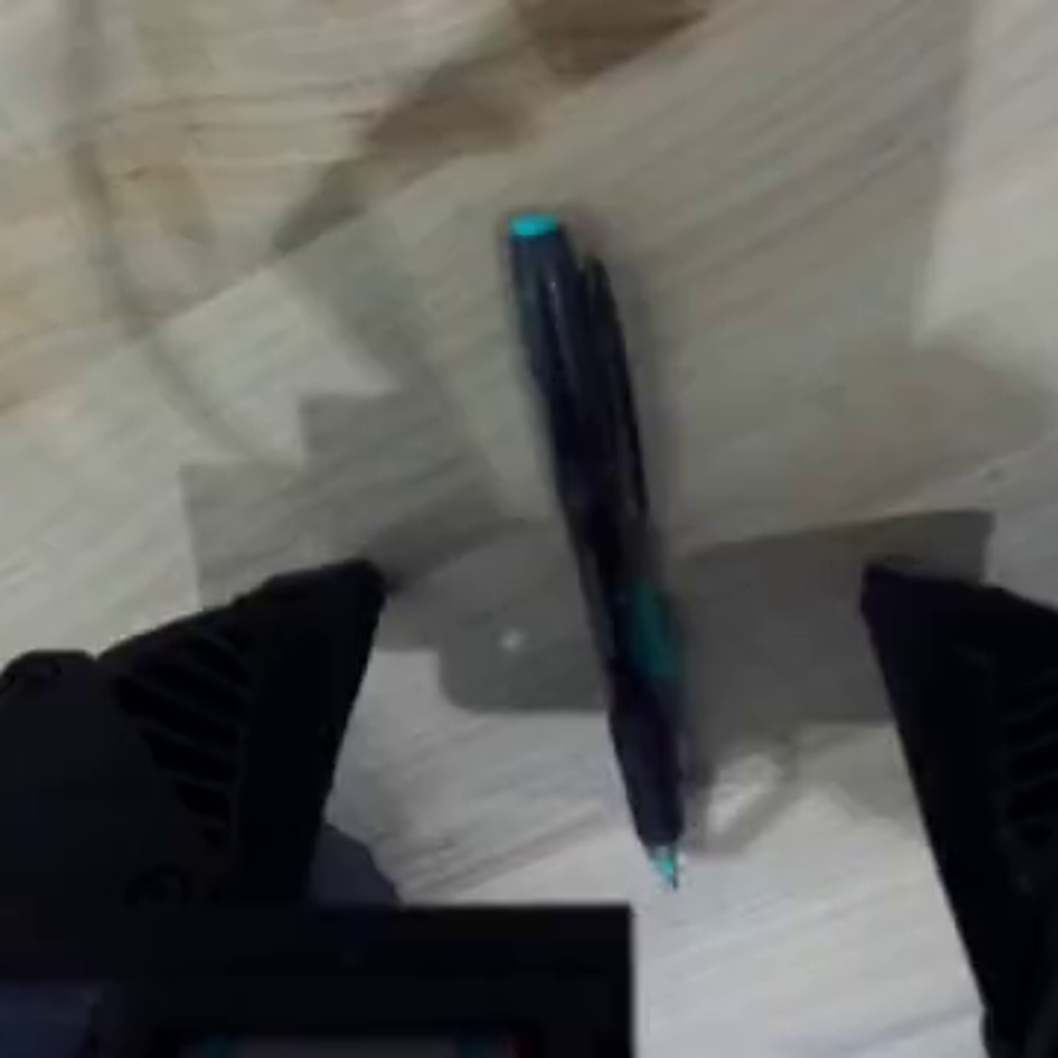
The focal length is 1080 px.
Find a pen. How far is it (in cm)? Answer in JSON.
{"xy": [559, 292], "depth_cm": 17.2}
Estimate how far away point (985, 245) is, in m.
0.176
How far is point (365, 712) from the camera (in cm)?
22.1
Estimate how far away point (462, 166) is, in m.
0.172
